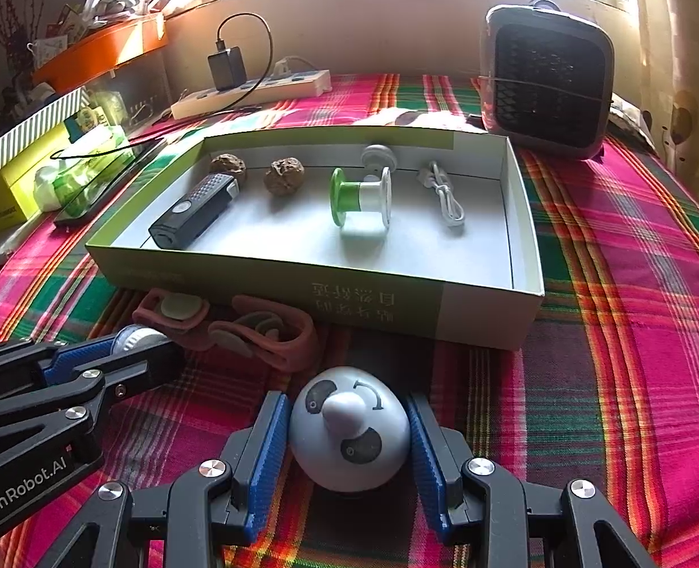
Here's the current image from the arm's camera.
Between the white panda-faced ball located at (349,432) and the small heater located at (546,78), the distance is 11.4 in.
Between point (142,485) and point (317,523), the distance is 3.0 in.
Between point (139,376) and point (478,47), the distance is 24.5 in.
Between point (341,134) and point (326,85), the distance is 11.1 in.
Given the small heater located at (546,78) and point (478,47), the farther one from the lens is point (478,47).
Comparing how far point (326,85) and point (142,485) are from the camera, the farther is point (326,85).
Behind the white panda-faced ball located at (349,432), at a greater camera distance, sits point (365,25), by 14.8 in.
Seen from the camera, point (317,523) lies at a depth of 3.9 in.
